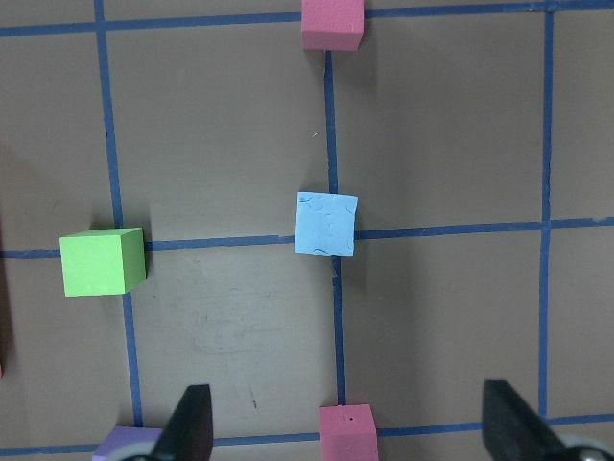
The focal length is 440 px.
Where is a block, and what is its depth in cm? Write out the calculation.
Position in the image: (103, 261)
Endpoints: (62, 265), (144, 259)
Size in the image = sqrt((144 - 62)**2 + (265 - 259)**2) = 82 px
Physical size ~ 8.2 cm
Distance = focal length * physical size / size in the image = 440 * 8.2 / 82 = 44.0 cm
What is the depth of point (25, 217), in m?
0.493
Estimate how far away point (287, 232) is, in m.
0.501
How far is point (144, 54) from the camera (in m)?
0.477
